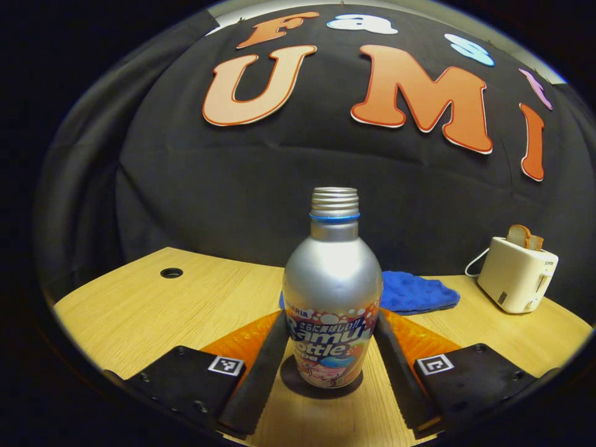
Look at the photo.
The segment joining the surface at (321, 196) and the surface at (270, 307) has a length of 271 mm.
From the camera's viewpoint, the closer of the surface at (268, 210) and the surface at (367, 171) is the surface at (367, 171).
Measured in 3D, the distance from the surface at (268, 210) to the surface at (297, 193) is 74 mm.
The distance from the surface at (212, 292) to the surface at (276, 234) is 193 mm.
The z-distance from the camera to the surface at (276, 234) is 430 mm.
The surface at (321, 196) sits 94 mm from the camera.
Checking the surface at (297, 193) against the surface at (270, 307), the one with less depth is the surface at (270, 307).
